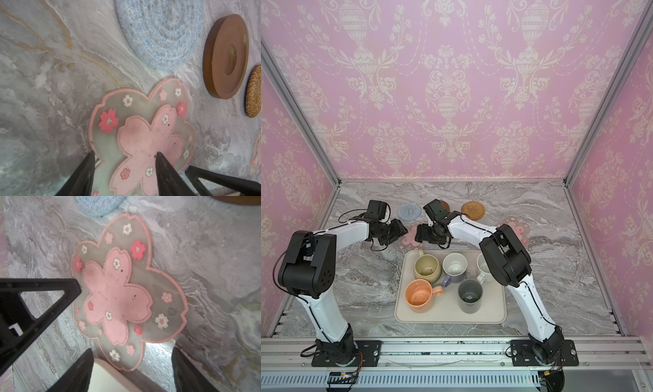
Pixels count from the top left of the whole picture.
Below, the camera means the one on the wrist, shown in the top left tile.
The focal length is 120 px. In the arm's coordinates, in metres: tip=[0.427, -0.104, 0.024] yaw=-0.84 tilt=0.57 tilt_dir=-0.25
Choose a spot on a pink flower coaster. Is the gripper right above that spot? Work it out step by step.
Pink flower coaster: pixel (143, 133)
Where the gripper would land: (116, 149)
Offset right in the picture: about 0.030 m
Offset up in the picture: about 0.007 m
Picture right, in the arm's axes = (cos(yaw), sin(yaw)) = (cos(-0.84), sin(-0.84)) = (0.667, -0.745)
Picture up, in the arm's axes = (-sin(yaw), cos(yaw)) = (0.745, 0.667)
Move = offset right * picture right + offset up * picture up = 0.030 * (0.667, -0.745) + 0.007 * (0.745, 0.667) = (0.025, -0.018) m
New position = tip + move = (0.427, -0.104) + (0.025, -0.018) = (0.452, -0.122) m
Length of the move = sqrt(0.025^2 + (-0.018)^2) = 0.031 m
Lined up (within 0.02 m)? 0.031 >= 0.02, so no
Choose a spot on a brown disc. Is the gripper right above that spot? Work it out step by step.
Brown disc: pixel (225, 56)
Where the gripper would land: (116, 149)
Offset right in the picture: about 0.164 m
Offset up in the picture: about 0.084 m
Picture right, in the arm's axes = (cos(yaw), sin(yaw)) = (cos(-0.84), sin(-0.84)) = (0.667, -0.745)
Picture up, in the arm's axes = (-sin(yaw), cos(yaw)) = (0.745, 0.667)
Move = offset right * picture right + offset up * picture up = 0.164 * (0.667, -0.745) + 0.084 * (0.745, 0.667) = (0.172, -0.066) m
New position = tip + move = (0.427, -0.104) + (0.172, -0.066) = (0.599, -0.170) m
Length of the move = sqrt(0.172^2 + (-0.066)^2) = 0.184 m
Lined up (within 0.02 m)? 0.184 >= 0.02, so no
